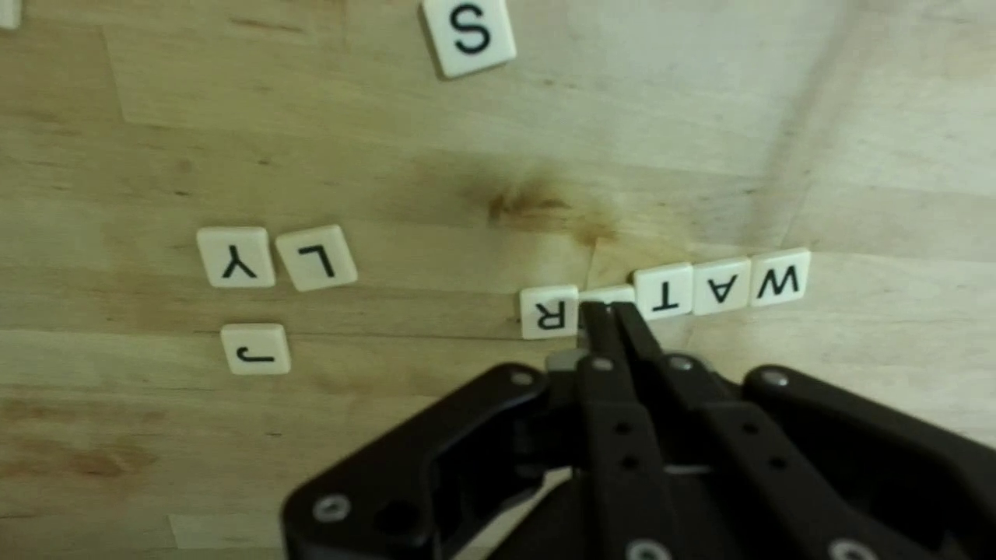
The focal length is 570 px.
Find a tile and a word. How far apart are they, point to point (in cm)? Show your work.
Tile: pixel (233, 247), depth ~ 16.4 cm
Word: pixel (682, 288), depth ~ 18.5 cm
Offset across the image ~ 13.6 cm
Depth offset = 18.5 - 16.4 = 2.1 cm
Straight-line distance = sqrt(offset across the image**2 + depth offset**2) = sqrt(13.6**2 + 2.1**2) = 13.8 cm
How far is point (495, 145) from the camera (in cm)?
15.7
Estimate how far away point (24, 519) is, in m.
0.23
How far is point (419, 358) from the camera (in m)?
0.20
